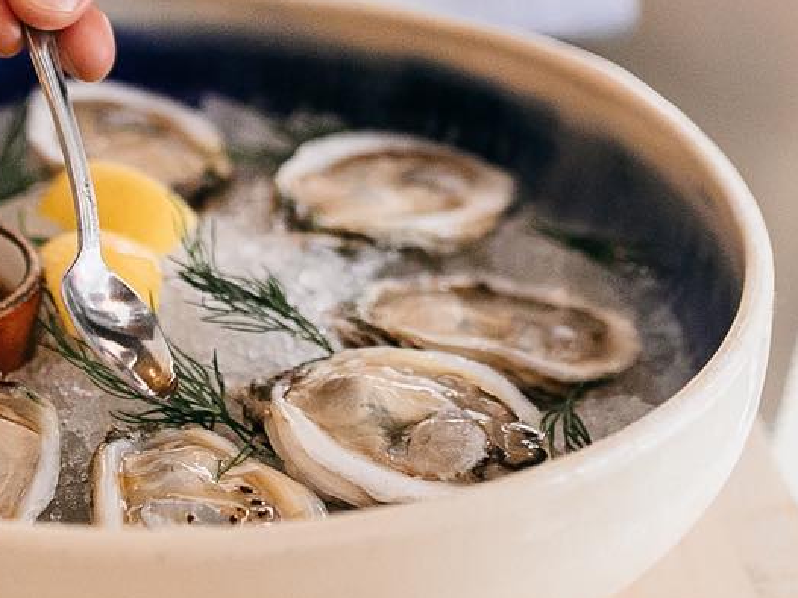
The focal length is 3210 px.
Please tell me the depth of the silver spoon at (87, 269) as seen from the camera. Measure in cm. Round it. It's about 87 cm away.
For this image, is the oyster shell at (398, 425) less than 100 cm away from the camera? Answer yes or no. yes
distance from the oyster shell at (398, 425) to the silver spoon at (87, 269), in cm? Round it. ~11 cm
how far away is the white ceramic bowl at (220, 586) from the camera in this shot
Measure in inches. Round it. The depth is 28 in.
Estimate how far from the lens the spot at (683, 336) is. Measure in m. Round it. 0.89 m.
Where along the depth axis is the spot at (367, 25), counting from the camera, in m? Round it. About 1.01 m.
